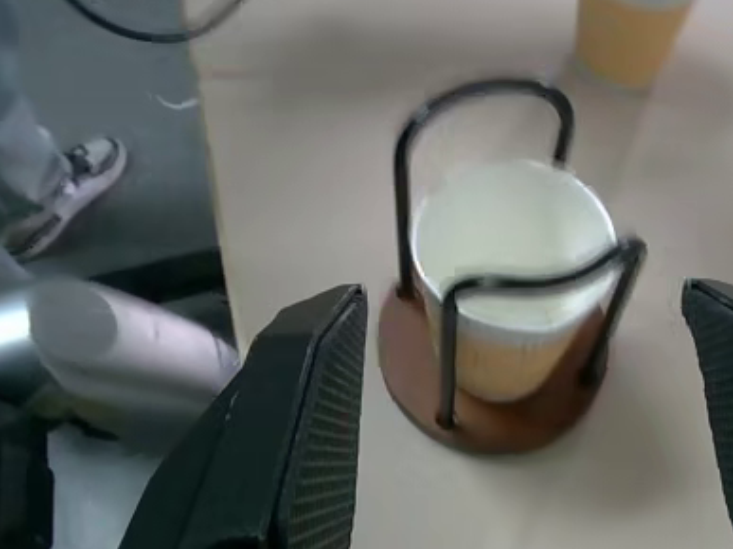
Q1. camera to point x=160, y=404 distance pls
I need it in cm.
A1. 52.2 cm

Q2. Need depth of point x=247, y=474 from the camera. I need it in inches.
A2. 2.7 in

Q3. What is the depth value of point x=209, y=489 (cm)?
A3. 6.8 cm

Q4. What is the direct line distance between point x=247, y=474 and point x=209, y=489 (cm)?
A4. 0.3 cm

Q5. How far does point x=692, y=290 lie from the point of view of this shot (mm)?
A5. 104 mm

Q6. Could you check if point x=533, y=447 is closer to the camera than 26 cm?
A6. no

